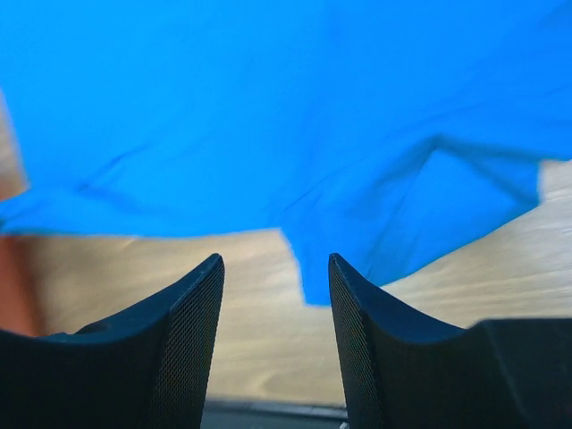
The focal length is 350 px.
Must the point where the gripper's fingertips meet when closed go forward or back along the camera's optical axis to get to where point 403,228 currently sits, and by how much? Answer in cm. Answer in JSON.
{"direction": "forward", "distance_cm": 9.8}

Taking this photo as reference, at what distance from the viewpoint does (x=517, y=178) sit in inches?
8.30

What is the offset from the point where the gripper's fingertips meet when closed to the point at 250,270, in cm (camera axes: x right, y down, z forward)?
(-2.8, 2.9, 16.9)

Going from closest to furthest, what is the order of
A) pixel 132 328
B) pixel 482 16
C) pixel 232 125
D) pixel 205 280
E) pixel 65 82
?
pixel 132 328, pixel 205 280, pixel 482 16, pixel 232 125, pixel 65 82

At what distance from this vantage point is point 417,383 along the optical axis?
0.173ft

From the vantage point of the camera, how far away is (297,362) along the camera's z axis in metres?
0.312

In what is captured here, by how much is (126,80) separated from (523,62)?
0.333 metres

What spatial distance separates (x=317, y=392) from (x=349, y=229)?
0.153 meters

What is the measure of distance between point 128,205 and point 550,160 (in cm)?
36.7

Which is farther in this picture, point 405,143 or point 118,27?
point 118,27

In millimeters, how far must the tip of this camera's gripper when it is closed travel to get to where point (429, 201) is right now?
136

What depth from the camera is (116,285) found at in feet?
1.348

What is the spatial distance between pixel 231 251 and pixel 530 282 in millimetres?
231

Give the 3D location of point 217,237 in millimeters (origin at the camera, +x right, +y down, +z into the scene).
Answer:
(-66, 20, 329)

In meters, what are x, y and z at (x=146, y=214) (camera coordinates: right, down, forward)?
(-0.147, -0.002, 0.361)

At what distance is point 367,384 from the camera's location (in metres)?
0.078

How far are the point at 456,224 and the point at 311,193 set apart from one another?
106 millimetres

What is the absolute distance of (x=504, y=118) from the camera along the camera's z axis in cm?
20.9

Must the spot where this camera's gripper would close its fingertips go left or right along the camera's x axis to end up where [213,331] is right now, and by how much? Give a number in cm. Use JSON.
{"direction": "left", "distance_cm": 2.2}

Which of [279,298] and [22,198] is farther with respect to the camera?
[22,198]

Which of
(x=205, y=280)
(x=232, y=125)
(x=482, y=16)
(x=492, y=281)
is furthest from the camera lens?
(x=232, y=125)

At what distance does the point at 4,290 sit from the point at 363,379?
0.580m

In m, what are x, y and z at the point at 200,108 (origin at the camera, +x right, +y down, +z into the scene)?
(-0.078, -0.095, 0.309)

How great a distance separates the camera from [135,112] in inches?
13.63

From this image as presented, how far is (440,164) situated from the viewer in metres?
0.228

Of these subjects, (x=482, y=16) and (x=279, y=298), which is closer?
(x=482, y=16)

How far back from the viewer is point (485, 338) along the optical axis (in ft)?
0.120
